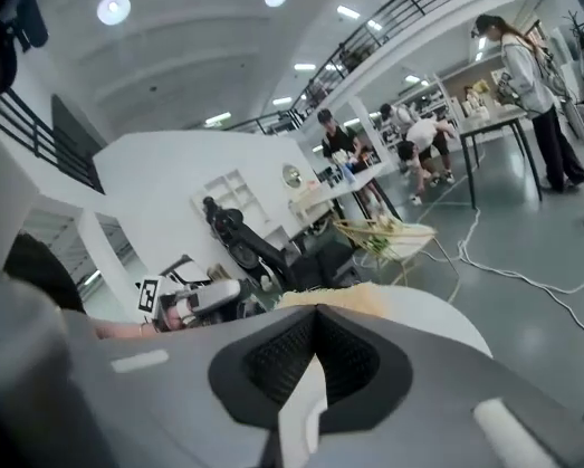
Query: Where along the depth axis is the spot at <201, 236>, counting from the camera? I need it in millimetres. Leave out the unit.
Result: 2679
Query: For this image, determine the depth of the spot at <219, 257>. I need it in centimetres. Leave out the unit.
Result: 275.2
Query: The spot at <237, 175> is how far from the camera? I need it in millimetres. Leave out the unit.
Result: 3076
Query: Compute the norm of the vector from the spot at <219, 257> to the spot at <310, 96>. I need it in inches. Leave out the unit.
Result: 201.5
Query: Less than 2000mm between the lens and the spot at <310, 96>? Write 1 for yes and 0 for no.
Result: 0
